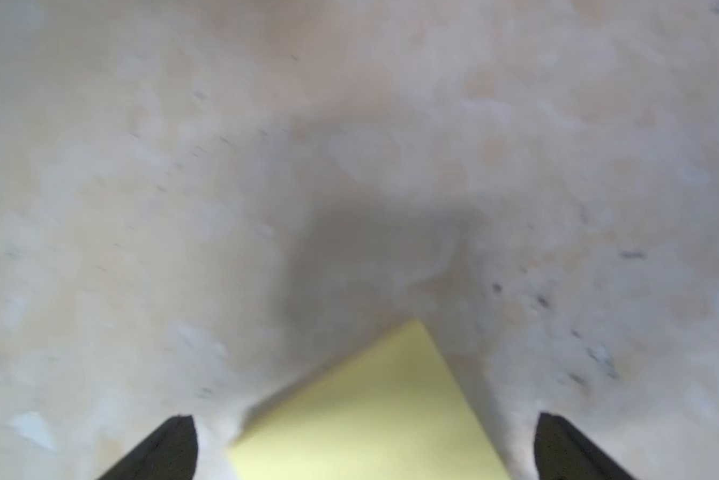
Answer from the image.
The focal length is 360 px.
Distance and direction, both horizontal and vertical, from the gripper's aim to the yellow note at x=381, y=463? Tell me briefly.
You'd go 0.3 inches to the right and 1.4 inches down.
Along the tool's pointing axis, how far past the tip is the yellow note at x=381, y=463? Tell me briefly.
The yellow note at x=381, y=463 is 0.6 inches ahead.
